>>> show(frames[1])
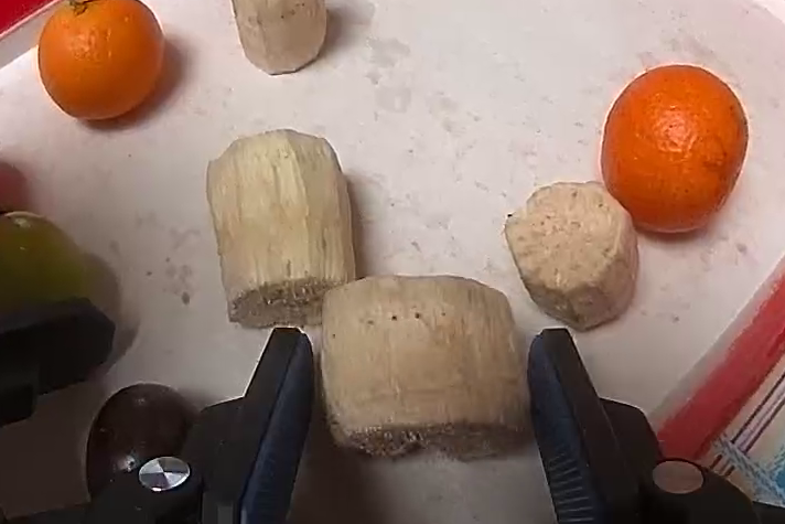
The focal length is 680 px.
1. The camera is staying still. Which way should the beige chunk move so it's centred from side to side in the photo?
left
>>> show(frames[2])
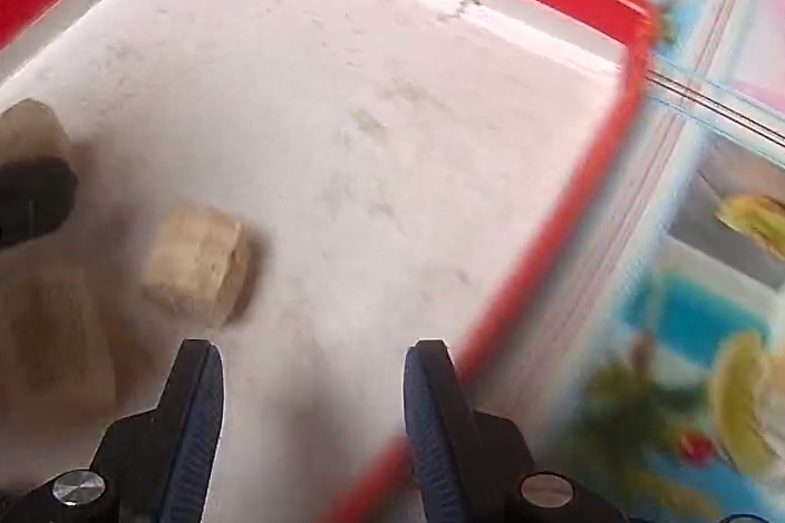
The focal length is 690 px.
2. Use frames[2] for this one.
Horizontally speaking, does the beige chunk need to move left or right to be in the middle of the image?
right
